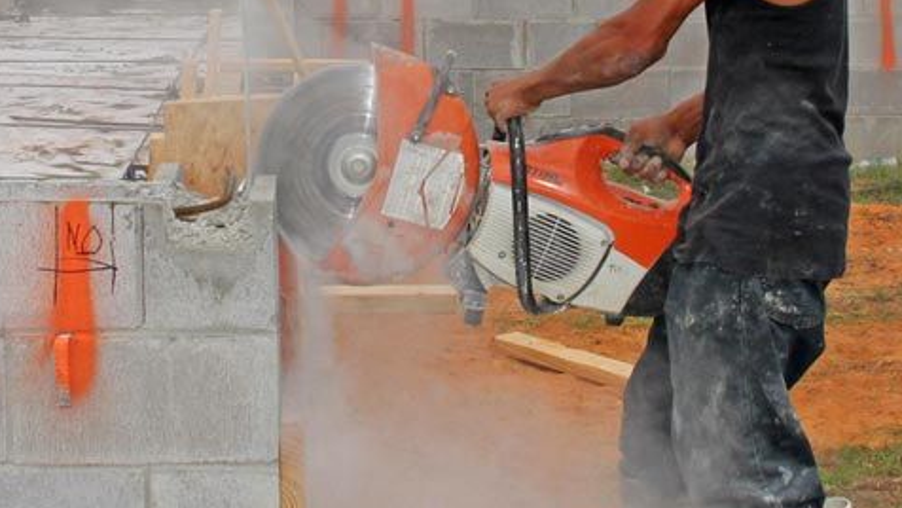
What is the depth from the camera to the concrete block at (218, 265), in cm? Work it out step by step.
Edges: (258, 180), (257, 332)
True size across the view ≈ 28.6 cm
Apparent size = √((258 − 257)² + (332 − 180)²) = 152 px
Focal length ≈ 1810 px
Depth = focal length × true size ÷ apparent size = 1810 × 28.6 ÷ 152 = 340.6 cm
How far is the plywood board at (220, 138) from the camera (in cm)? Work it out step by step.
Edges: (151, 172), (276, 96)
True size across the view ≈ 31.9 cm
Apparent size = √((276 − 151)² + (172 − 96)²) = 146 px
Depth = focal length × true size ÷ apparent size = 1810 × 31.9 ÷ 146 = 395.5 cm
